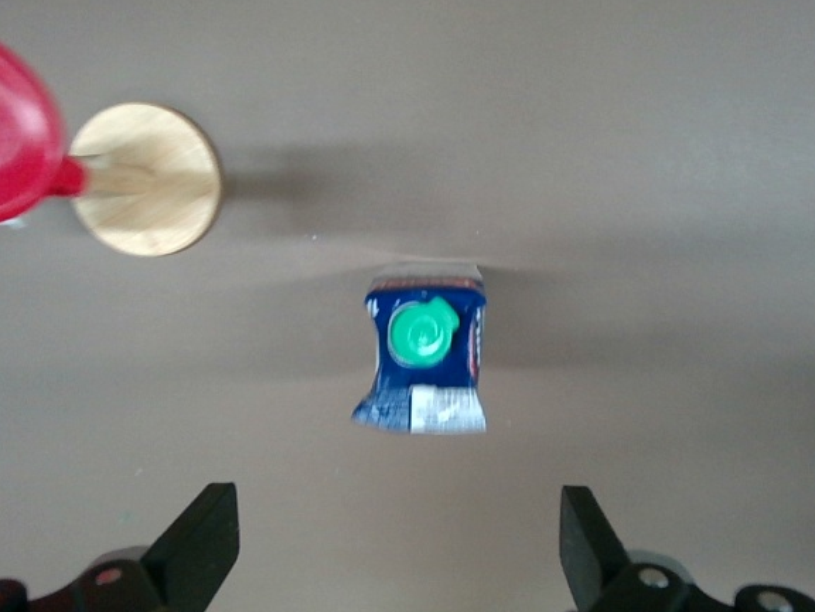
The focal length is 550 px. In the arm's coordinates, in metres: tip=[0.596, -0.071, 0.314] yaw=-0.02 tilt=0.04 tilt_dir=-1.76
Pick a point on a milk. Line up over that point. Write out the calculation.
Milk: pixel (426, 363)
Where the gripper would land: (415, 400)
Offset right in the image ≈ 0.007 m
Offset up in the image ≈ 0.020 m
Image right, in the arm's axes = (cos(yaw), sin(yaw)) = (cos(-0.02), sin(-0.02)) = (1.000, -0.020)
Image up, in the arm's axes = (-sin(yaw), cos(yaw)) = (0.020, 1.000)
Move = offset right × image right + offset up × image up = 0.007 × (1.000, -0.020) + 0.020 × (0.020, 1.000) = (0.007, 0.020) m
Target = tip + move = (0.596, -0.071) + (0.007, 0.020) = (0.603, -0.051) m
Distance to move = √(0.007² + 0.020²) = 0.021 m
Lined up to begin with (within 0.02 m)? 0.021 ≥ 0.02, so no
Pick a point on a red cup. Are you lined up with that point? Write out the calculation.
Red cup: pixel (4, 126)
Where the gripper would land: (415, 400)
Offset right in the image ≈ -0.140 m
Offset up in the image ≈ 0.124 m
Image right, in the arm's axes = (cos(yaw), sin(yaw)) = (cos(-0.02), sin(-0.02)) = (1.000, -0.020)
Image up, in the arm's axes = (-sin(yaw), cos(yaw)) = (0.020, 1.000)
Move = offset right × image right + offset up × image up = -0.140 × (1.000, -0.020) + 0.124 × (0.020, 1.000) = (-0.138, 0.127) m
Target = tip + move = (0.596, -0.071) + (-0.138, 0.127) = (0.458, 0.056) m
Distance to move = √((-0.138)² + 0.127²) = 0.188 m
Lined up (within 0.02 m)? 0.188 ≥ 0.02, so no
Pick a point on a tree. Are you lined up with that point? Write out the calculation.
Tree: pixel (150, 180)
Where the gripper would land: (415, 400)
Offset right in the image ≈ -0.223 m
Offset up in the image ≈ 0.135 m
Image right, in the arm's axes = (cos(yaw), sin(yaw)) = (cos(-0.02), sin(-0.02)) = (1.000, -0.020)
Image up, in the arm's axes = (-sin(yaw), cos(yaw)) = (0.020, 1.000)
Move = offset right × image right + offset up × image up = -0.223 × (1.000, -0.020) + 0.135 × (0.020, 1.000) = (-0.220, 0.139) m
Target = tip + move = (0.596, -0.071) + (-0.220, 0.139) = (0.376, 0.068) m
Distance to move = √((-0.220)² + 0.139²) = 0.260 m
Lined up (within 0.02 m)? 0.260 ≥ 0.02, so no
